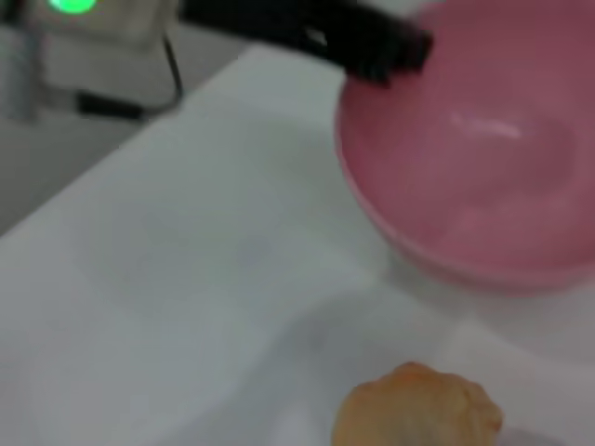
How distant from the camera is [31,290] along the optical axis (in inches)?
17.25

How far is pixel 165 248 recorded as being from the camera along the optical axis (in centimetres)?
42.3

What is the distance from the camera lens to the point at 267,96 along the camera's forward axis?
0.532 meters

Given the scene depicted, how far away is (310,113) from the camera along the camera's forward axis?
1.589ft

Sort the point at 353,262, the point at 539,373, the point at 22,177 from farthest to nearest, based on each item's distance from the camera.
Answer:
the point at 22,177, the point at 353,262, the point at 539,373

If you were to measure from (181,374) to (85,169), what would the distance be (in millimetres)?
304

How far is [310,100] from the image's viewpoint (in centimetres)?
50.0

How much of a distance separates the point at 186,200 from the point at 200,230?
0.151ft

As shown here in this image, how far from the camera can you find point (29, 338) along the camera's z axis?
40.0 centimetres

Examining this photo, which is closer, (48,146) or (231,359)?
(231,359)

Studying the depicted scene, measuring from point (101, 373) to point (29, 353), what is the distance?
69mm

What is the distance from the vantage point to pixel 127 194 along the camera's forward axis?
19.43 inches

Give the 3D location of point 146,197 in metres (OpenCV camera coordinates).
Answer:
(-0.134, -0.023, 0.482)

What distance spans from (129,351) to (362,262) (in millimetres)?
160

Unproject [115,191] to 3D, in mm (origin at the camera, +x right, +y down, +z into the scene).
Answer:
(-167, -29, 503)

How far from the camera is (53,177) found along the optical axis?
55.8 cm

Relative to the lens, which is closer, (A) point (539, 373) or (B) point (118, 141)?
(A) point (539, 373)

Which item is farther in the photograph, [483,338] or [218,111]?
[218,111]

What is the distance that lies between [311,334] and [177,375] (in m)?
0.085

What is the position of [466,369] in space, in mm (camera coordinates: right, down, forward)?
(79, 71, 278)

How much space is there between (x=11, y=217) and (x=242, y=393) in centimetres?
34.4

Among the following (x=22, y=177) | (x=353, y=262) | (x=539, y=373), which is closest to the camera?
(x=539, y=373)

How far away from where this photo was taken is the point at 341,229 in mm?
374
